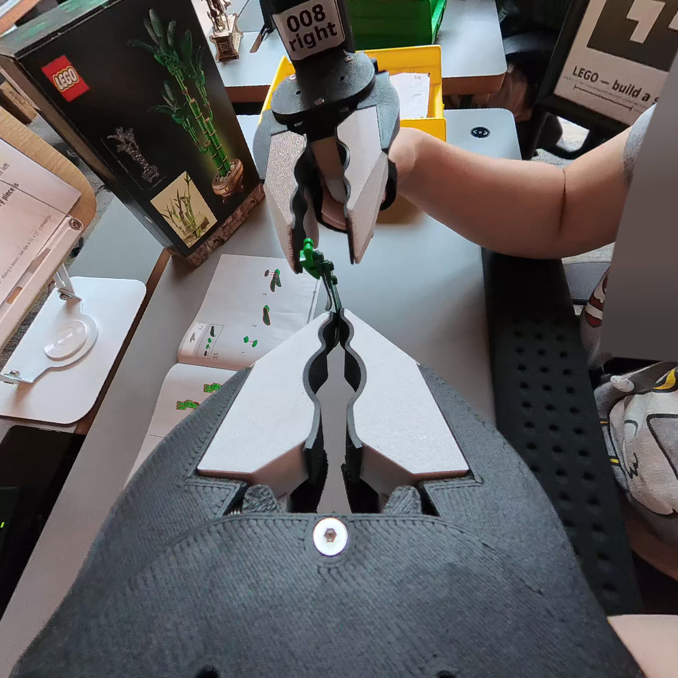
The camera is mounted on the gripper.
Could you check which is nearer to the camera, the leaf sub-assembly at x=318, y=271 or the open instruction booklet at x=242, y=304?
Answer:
the leaf sub-assembly
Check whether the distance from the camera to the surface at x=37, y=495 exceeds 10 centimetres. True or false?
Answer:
true
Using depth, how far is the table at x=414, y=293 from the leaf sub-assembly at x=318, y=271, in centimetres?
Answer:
28.4 centimetres
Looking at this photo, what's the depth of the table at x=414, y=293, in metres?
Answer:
0.407 metres
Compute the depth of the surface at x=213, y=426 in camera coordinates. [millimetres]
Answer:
75 millimetres
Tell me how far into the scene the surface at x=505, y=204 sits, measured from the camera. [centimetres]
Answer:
31.8 centimetres
